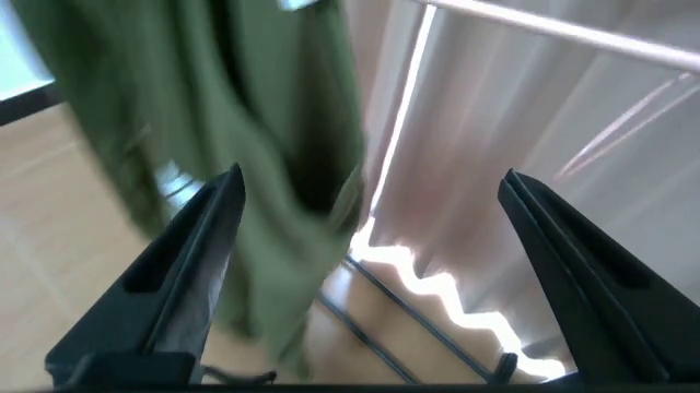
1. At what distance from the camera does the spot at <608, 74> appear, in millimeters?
493
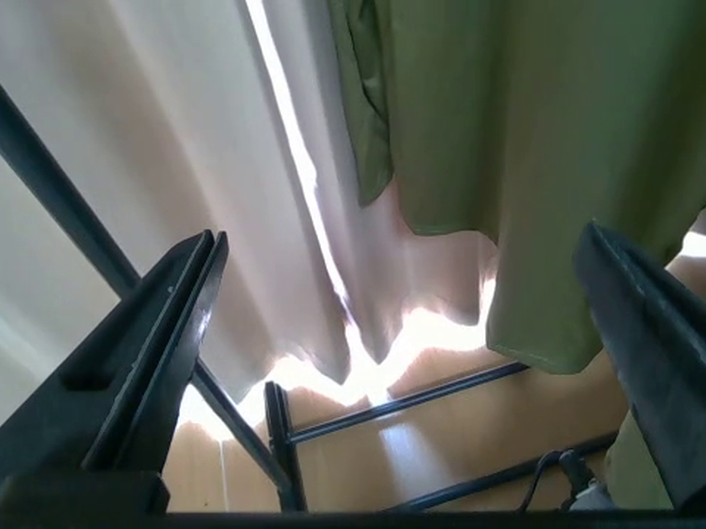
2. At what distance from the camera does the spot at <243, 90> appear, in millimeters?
449
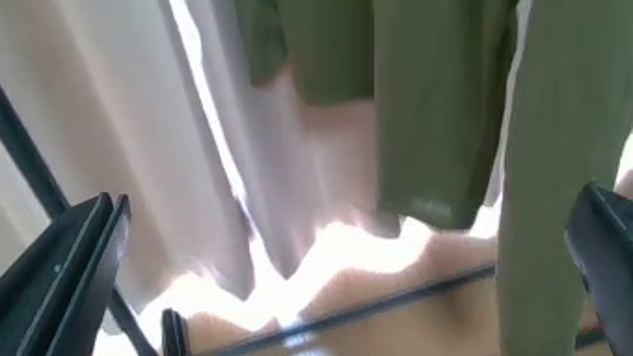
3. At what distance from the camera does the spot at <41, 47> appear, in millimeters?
655
